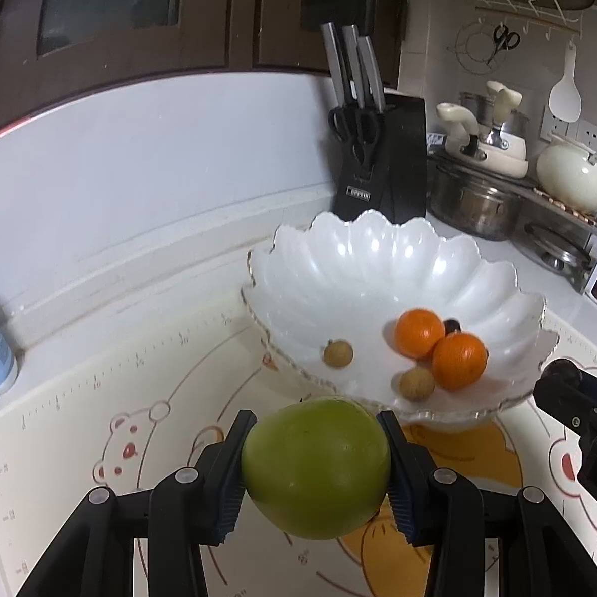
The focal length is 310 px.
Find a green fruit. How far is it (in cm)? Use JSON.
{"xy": [314, 461], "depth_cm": 7.7}
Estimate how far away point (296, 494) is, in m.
0.07
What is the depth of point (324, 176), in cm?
46.2
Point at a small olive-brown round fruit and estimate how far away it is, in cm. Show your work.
Location: (418, 384)
Edges: (400, 393), (433, 376)
Size in pixels = sqrt((433 - 400)**2 + (393 - 376)**2) = 37 px
Actual size ~ 2.8 cm
Depth = focal length * actual size / size in pixels = 310 * 2.8 / 37 = 23.5 cm
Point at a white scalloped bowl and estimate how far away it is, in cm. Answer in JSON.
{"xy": [334, 279], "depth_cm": 33.6}
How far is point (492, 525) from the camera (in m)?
0.06
